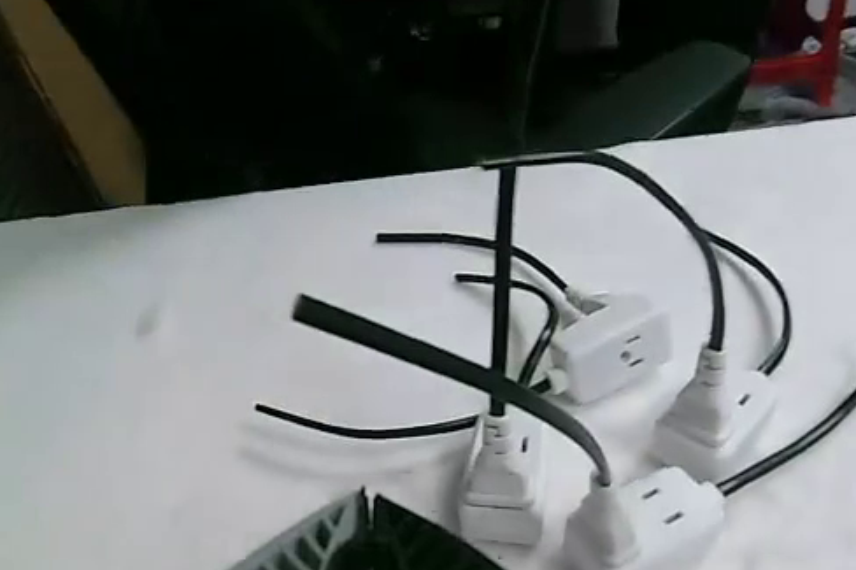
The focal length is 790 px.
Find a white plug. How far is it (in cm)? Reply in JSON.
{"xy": [642, 534], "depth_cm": 26.2}
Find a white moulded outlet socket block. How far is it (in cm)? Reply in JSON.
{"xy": [502, 507], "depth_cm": 27.3}
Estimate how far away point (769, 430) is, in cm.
31.3
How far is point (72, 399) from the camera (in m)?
0.370
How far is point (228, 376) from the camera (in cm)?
37.0
